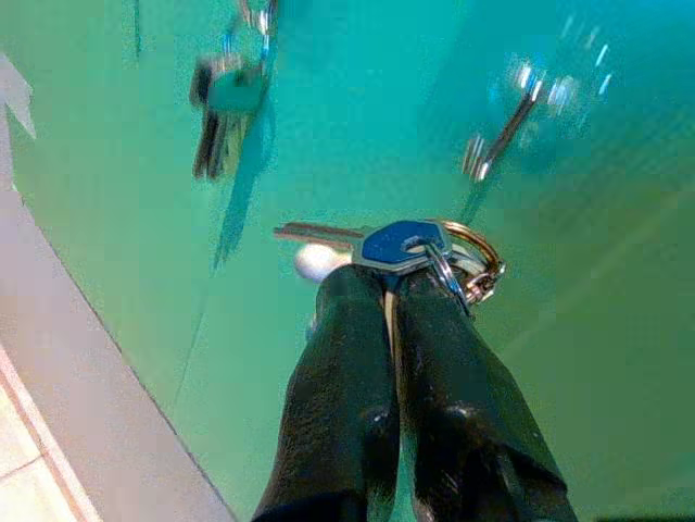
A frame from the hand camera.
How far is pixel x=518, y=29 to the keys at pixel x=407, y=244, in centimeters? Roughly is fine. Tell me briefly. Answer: The straight-line distance between pixel x=518, y=29 and the keys at pixel x=407, y=244 is 5 centimeters.
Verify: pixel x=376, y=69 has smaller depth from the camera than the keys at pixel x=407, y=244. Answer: no
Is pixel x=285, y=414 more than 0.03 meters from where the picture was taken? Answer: yes
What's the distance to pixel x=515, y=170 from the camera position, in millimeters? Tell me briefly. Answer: Measured from the camera, pixel x=515, y=170 is 105 millimeters away.
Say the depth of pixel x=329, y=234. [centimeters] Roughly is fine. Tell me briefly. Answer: Pixel x=329, y=234 has a depth from the camera of 11 centimeters.
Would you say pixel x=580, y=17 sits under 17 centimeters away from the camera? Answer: yes
